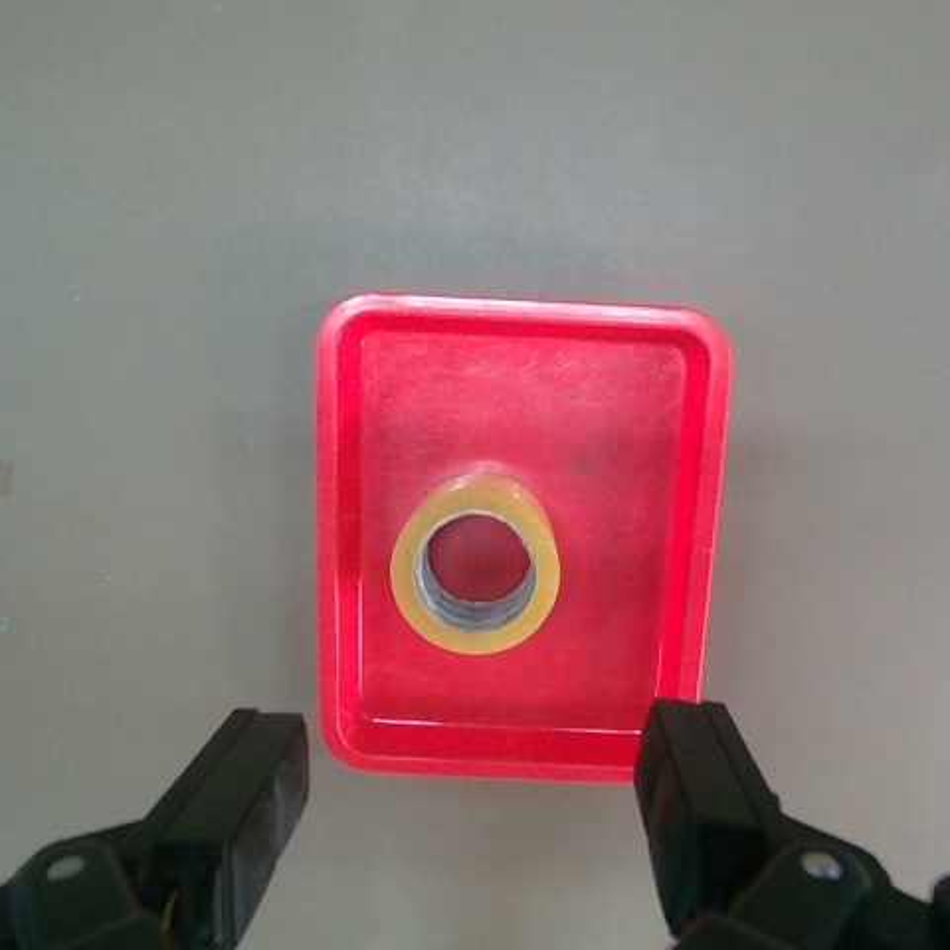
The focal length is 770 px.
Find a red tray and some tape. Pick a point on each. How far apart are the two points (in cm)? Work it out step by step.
Red tray: pixel (576, 414), depth ≈ 52.3 cm
Tape: pixel (475, 628), depth ≈ 50.8 cm
Difference across the image ≈ 15.8 cm
Depth difference = 52.3 − 50.8 = 1.5 cm
Total distance = √(difference across the image² + depth difference²) = √(15.8² + 1.5²) = 15.9 cm
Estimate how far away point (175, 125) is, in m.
0.489
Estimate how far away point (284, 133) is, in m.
0.489
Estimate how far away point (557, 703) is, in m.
0.567
